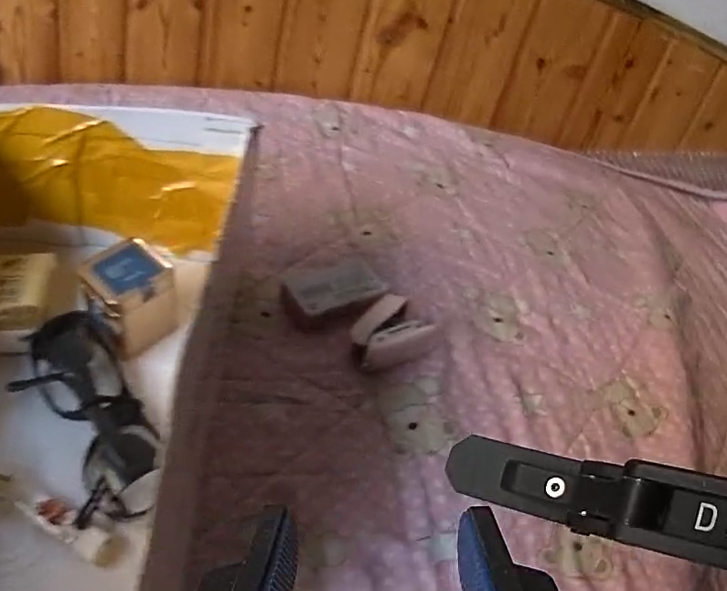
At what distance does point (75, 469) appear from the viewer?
0.273 metres

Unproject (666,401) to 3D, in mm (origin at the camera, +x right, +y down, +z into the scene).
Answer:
(250, 80, 412)

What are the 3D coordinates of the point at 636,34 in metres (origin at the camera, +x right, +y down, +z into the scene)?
(0.335, -0.340, 0.597)

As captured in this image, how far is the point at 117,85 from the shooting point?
60.3 cm

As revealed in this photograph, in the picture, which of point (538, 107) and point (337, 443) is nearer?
point (337, 443)

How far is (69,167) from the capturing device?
0.354 meters

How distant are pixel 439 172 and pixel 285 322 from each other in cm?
27.9

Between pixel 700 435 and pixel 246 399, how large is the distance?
355mm

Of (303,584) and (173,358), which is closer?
(303,584)

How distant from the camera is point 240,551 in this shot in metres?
0.264

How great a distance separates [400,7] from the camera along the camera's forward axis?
58.9 cm

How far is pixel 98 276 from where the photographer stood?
1.036 ft

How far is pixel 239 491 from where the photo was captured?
0.289 meters

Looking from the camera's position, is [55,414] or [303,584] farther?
[55,414]

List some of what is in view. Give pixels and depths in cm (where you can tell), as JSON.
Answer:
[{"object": "white cardboard box", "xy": [197, 338]}, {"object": "small grey box", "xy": [329, 296], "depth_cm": 39.4}, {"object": "open pale clamshell case", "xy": [392, 342], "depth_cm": 37.3}, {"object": "wood-panelled wall", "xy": [343, 8], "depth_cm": 58.8}]

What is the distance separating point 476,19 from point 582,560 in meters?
0.571

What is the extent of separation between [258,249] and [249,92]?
0.288m

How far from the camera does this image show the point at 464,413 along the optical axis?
360mm
